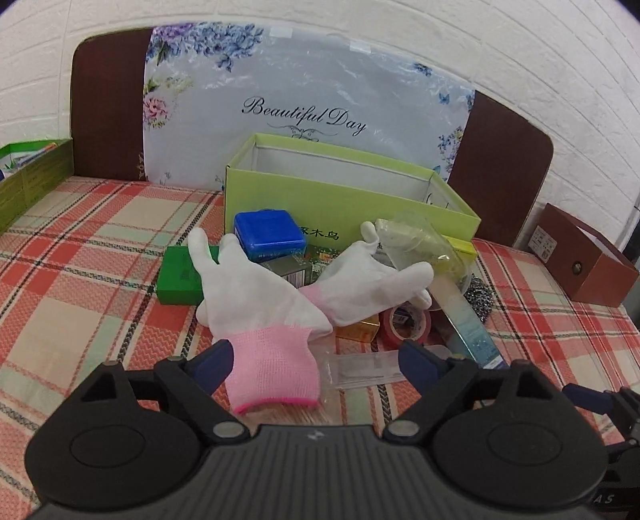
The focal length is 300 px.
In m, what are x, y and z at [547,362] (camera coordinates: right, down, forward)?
(0.291, 0.115, 0.276)

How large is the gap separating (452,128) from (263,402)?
442 mm

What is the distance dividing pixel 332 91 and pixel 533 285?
0.44 m

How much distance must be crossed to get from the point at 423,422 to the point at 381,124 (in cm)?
41.3

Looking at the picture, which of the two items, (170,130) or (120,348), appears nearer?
(120,348)

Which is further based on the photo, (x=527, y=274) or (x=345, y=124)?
(x=527, y=274)

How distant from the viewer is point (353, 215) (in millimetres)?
296

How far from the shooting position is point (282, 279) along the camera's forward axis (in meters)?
0.21

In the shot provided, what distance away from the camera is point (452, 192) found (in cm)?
36.3

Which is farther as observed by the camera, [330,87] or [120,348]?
[330,87]

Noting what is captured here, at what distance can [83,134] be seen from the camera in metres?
0.36

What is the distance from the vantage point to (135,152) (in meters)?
0.39

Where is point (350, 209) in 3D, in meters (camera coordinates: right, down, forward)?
(0.035, -0.062, 0.292)

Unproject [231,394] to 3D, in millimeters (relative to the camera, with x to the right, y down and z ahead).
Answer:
(-57, 85, 185)

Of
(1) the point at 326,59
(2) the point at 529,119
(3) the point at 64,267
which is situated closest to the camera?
(3) the point at 64,267

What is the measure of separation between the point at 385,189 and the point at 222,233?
25.3cm

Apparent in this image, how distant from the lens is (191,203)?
37.7 cm

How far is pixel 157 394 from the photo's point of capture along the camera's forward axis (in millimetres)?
78

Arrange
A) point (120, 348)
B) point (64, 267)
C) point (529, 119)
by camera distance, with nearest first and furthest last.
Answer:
point (120, 348)
point (64, 267)
point (529, 119)

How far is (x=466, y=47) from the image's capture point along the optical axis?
1.047 feet

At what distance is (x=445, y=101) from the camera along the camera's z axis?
36.0 cm

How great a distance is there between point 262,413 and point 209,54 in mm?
428

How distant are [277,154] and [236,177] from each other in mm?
160
